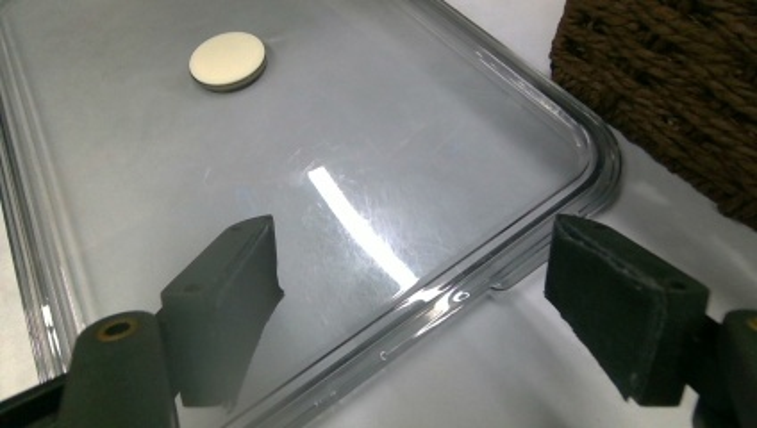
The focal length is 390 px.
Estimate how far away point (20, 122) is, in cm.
17.6
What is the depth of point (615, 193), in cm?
13.5
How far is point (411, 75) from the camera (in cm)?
17.0
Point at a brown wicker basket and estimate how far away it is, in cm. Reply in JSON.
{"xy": [656, 57], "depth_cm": 12.2}
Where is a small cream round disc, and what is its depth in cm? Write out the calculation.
Pixel: (227, 61)
Edge pixels: (190, 61), (265, 61)
Apparent size = 265 - 190 = 75 px
True size: about 3.6 cm
Depth = focal length * true size / apparent size = 390 * 3.6 / 75 = 18.7 cm
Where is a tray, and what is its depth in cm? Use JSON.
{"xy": [413, 154], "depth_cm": 14.9}
